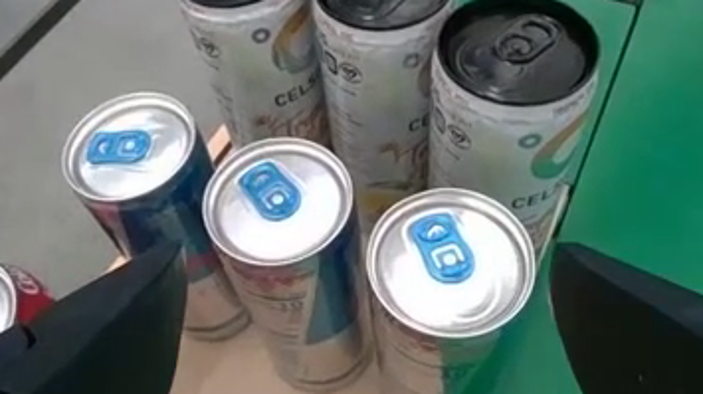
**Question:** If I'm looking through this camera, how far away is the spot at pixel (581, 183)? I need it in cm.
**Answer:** 43.1 centimeters.

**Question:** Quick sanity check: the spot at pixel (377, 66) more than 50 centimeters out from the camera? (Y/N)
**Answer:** N.

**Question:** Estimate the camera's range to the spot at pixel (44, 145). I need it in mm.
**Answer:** 1521 millimeters.

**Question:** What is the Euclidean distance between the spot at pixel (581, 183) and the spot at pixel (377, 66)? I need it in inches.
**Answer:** 9.4 inches.

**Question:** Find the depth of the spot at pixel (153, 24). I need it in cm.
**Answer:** 171.5 centimeters.

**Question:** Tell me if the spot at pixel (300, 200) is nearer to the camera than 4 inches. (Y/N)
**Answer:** N.

